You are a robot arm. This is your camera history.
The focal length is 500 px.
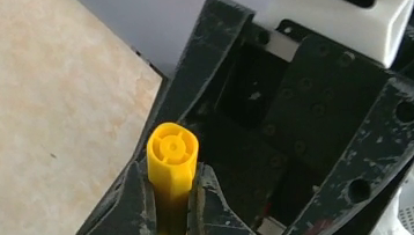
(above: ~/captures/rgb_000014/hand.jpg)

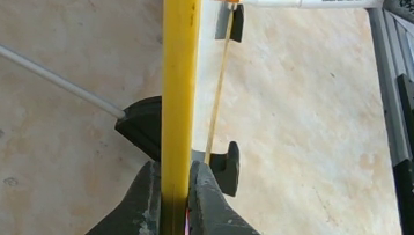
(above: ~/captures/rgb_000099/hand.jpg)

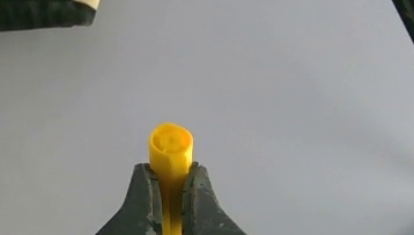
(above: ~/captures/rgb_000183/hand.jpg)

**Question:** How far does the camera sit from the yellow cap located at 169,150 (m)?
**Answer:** 0.131 m.

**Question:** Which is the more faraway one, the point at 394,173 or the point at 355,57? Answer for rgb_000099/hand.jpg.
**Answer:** The point at 355,57.

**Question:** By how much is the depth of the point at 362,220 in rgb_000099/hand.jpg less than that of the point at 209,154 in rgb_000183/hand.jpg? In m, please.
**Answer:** 0.457 m.

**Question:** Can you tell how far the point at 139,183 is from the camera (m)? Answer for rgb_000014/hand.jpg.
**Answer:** 0.120 m.

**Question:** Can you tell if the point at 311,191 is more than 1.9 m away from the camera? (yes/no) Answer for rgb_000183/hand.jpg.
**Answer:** No.

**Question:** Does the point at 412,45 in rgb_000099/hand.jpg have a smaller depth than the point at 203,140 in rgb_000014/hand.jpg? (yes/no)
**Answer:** No.

